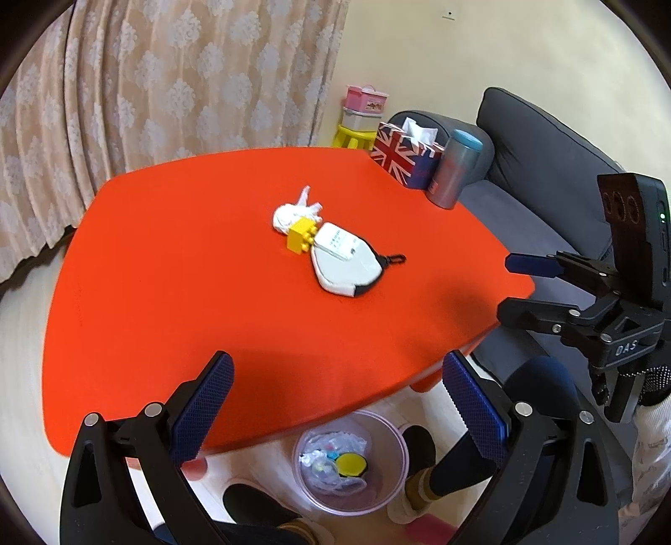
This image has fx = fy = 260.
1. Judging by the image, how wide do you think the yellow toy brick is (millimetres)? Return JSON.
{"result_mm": 30}
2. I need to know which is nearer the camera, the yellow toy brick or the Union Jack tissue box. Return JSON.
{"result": "yellow toy brick"}
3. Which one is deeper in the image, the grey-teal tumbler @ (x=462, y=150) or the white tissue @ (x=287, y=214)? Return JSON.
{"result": "grey-teal tumbler"}
